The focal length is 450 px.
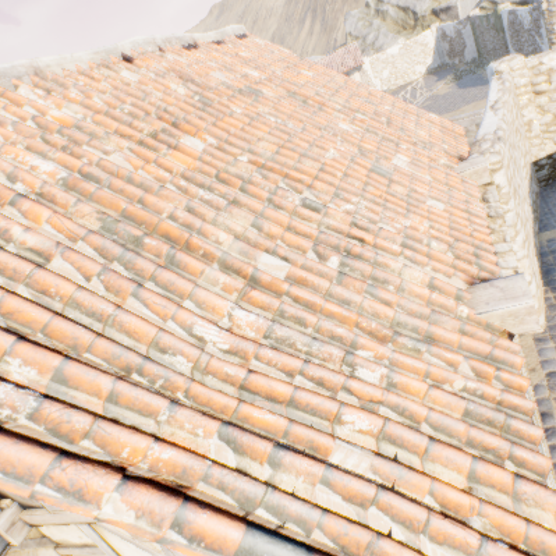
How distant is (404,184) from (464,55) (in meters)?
32.9

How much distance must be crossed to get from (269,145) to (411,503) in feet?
10.7

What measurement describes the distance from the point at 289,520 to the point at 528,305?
7.13 feet

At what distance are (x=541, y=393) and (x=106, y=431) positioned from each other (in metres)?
6.06

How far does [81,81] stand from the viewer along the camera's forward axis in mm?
4016

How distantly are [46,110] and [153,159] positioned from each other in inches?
34.5

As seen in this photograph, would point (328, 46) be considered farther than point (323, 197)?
Yes

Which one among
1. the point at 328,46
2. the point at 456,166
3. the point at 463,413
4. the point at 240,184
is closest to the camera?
the point at 463,413

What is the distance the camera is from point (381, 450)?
6.62ft

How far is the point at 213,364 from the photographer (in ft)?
6.69

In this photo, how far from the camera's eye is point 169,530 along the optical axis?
153cm

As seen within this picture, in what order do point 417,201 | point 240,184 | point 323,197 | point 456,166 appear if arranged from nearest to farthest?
point 240,184
point 323,197
point 417,201
point 456,166

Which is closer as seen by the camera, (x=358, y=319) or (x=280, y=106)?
(x=358, y=319)

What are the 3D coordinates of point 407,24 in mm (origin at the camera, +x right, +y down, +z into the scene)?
(11270, -21947, 36556)

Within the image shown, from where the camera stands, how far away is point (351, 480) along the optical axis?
5.85ft

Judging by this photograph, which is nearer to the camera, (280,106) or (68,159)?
(68,159)

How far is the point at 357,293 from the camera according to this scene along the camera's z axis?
2.75m

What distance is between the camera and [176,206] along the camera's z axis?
289 cm

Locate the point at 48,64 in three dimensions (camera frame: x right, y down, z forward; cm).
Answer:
(-194, -183, 393)

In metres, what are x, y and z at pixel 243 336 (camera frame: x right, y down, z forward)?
(-0.16, 0.29, 2.28)

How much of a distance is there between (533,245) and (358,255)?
18.7 ft

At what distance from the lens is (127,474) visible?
63.0 inches

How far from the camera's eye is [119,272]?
2328mm
